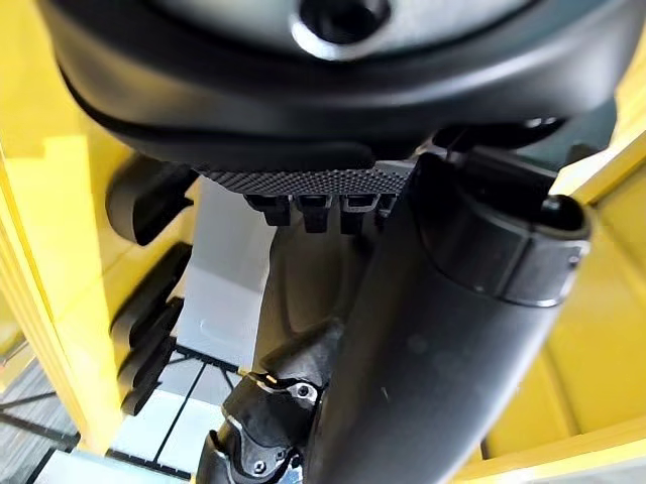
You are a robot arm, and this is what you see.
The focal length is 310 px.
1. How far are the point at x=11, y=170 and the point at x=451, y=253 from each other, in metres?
Straight line: 0.388 m.
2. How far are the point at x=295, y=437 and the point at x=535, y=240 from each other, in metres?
Straight line: 0.191 m.
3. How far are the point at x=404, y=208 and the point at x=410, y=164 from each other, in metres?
Straight line: 0.015 m.
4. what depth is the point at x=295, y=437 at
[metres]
Its depth is about 0.191 m.
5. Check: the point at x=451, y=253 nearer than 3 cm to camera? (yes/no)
no
